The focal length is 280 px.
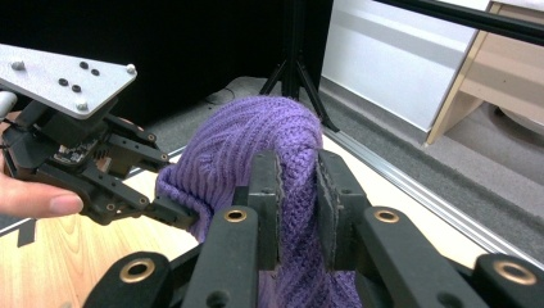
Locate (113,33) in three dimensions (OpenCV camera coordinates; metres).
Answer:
(-0.656, -0.497, 1.149)

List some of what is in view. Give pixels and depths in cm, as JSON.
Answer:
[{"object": "crown", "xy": [295, 173], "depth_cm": 9.7}]

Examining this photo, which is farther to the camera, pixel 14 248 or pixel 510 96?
pixel 510 96

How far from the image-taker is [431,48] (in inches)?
46.91

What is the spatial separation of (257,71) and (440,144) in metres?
1.14

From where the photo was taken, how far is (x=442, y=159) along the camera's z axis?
1.33 meters

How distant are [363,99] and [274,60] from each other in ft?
2.04

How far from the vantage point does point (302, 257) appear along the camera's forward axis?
9.2 centimetres

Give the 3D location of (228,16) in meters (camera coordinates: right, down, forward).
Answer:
(-0.226, -0.710, 1.432)

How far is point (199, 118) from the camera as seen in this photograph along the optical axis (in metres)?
1.61

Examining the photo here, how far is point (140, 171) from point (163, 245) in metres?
0.17

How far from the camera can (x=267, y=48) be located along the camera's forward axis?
5.627 feet

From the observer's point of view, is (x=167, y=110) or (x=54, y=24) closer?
(x=54, y=24)

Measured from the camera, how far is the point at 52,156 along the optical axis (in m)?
0.18

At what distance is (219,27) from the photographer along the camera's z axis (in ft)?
4.76

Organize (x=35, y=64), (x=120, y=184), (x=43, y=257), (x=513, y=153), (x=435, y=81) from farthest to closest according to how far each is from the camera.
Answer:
(x=513, y=153) → (x=435, y=81) → (x=43, y=257) → (x=120, y=184) → (x=35, y=64)

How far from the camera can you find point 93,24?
1086 millimetres

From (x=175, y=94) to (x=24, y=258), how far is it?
1246 millimetres
